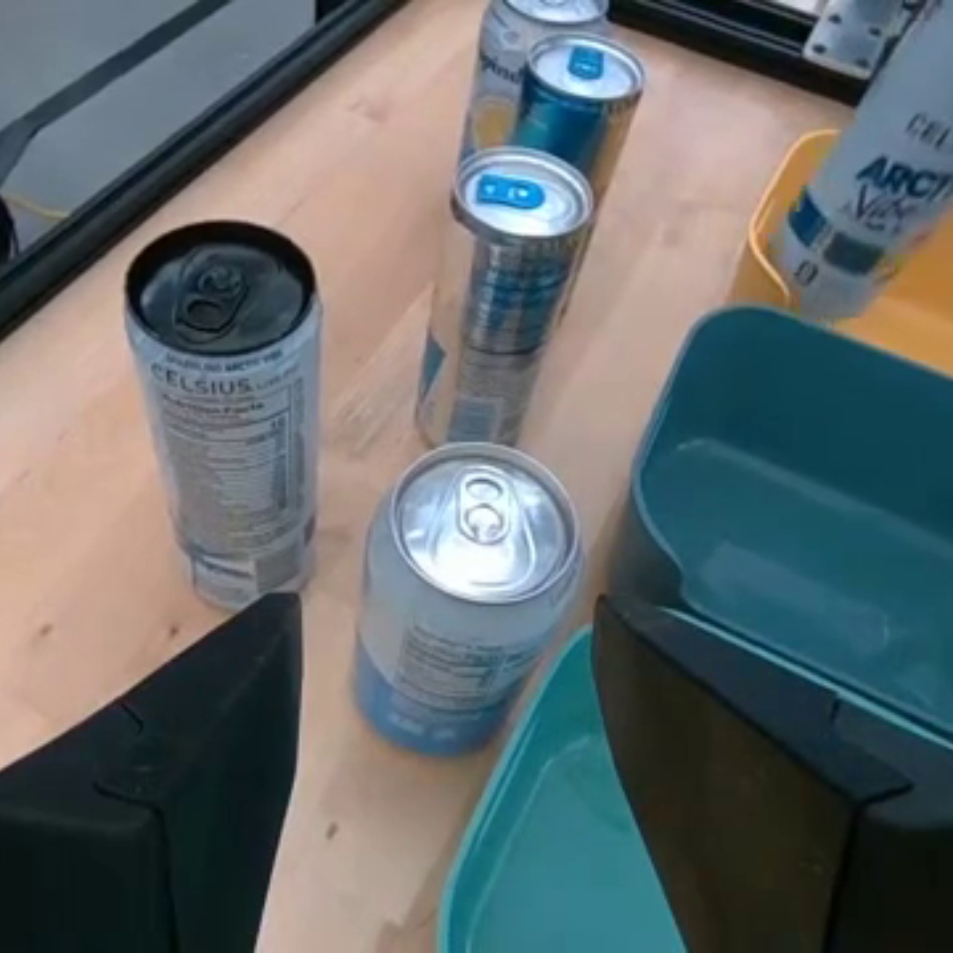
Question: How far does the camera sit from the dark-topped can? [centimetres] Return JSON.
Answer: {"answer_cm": 24.4}

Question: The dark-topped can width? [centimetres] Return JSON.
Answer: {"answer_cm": 5.1}

